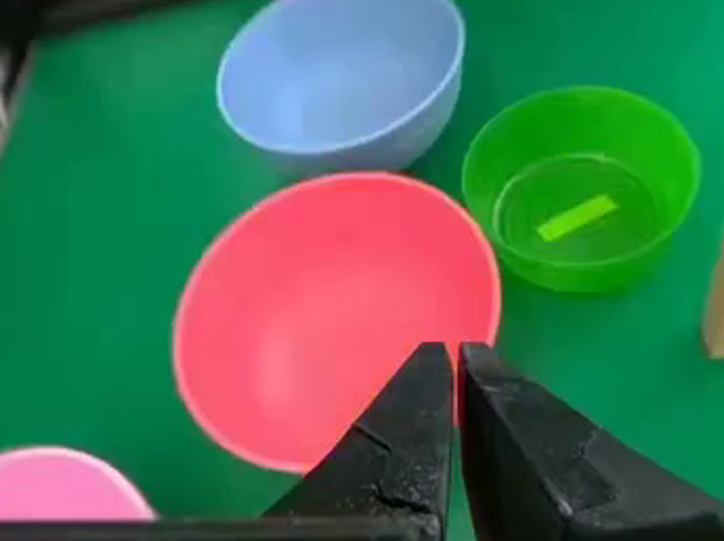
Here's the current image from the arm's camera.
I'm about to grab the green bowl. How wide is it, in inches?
4.6 in
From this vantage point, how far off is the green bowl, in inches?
15.2 in
